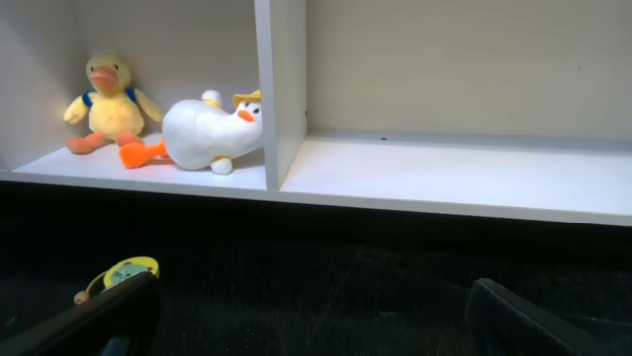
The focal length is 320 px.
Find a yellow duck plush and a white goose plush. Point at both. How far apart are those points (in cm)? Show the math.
Yellow duck plush: pixel (113, 103), depth: about 41.7 cm
White goose plush: pixel (209, 136), depth: about 33.5 cm
Gap in the image plane: about 16.2 cm
Depth gap = 41.7 - 33.5 = 8.2 cm
Distance = sqrt(gap in the image plane^2 + depth gap^2) = sqrt(16.2^2 + 8.2^2) = 18.2 cm
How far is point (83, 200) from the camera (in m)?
0.50
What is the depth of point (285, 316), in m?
0.29
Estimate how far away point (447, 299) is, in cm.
31.3
